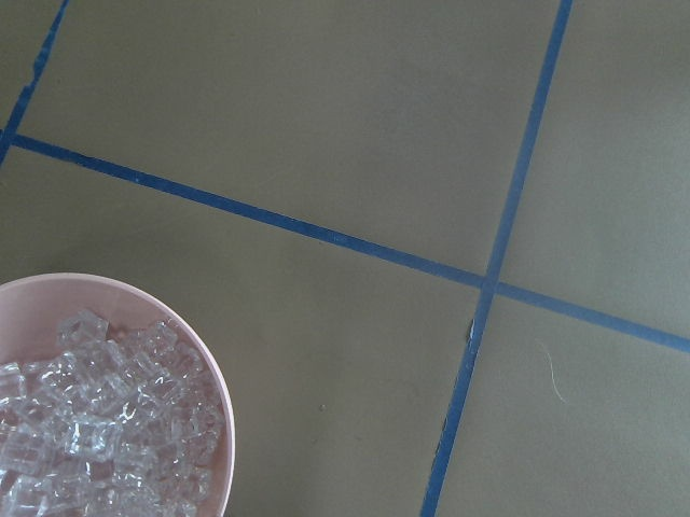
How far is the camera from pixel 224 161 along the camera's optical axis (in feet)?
1.313

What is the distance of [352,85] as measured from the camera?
41.2cm

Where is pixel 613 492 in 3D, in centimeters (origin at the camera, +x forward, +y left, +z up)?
(36.5, -19.7, -17.4)

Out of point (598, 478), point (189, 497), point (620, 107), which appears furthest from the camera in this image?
point (620, 107)

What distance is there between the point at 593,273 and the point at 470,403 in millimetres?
141

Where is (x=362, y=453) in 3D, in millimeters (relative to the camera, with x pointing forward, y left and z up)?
(367, -12, -145)

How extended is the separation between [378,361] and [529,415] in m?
0.119

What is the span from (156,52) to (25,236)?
18.2 centimetres

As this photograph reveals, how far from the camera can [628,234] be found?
15.55 inches

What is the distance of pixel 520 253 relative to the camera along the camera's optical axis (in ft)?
1.284

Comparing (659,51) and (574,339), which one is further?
(659,51)

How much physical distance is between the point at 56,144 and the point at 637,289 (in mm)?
475

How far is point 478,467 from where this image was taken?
36.6 cm

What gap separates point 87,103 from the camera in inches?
15.99

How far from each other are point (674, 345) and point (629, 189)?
0.127 metres

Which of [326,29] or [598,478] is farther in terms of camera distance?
[326,29]

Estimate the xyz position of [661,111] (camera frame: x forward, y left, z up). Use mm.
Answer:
(412, -261, 121)

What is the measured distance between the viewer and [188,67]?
412 millimetres

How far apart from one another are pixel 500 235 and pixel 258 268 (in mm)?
192

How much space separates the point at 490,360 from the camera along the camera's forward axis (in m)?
0.378

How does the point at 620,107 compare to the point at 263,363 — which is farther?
the point at 620,107

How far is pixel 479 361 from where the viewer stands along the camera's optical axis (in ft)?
1.240

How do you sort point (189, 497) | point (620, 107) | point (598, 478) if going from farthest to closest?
point (620, 107) → point (598, 478) → point (189, 497)
